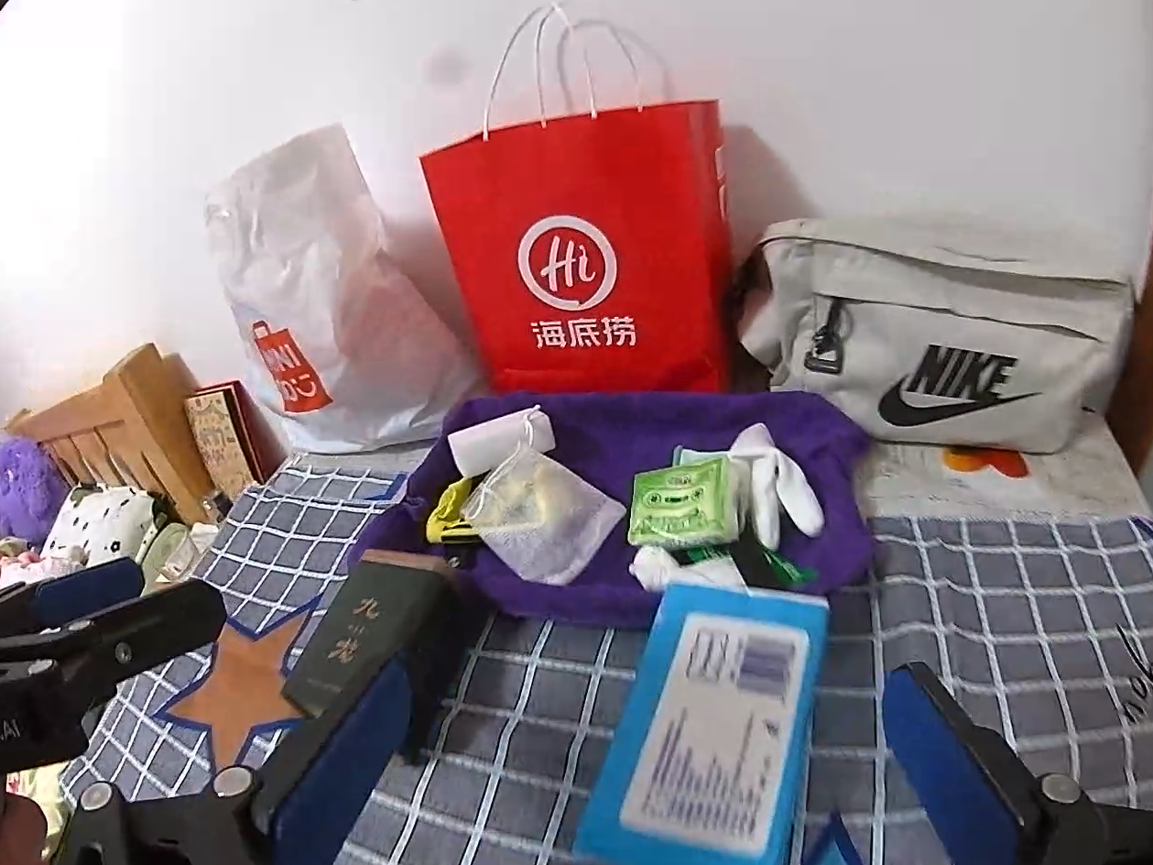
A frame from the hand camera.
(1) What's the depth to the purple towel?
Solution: 49.0 cm
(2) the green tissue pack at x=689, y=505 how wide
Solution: 7.5 cm
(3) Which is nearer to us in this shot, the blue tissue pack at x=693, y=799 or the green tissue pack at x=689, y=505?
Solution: The blue tissue pack
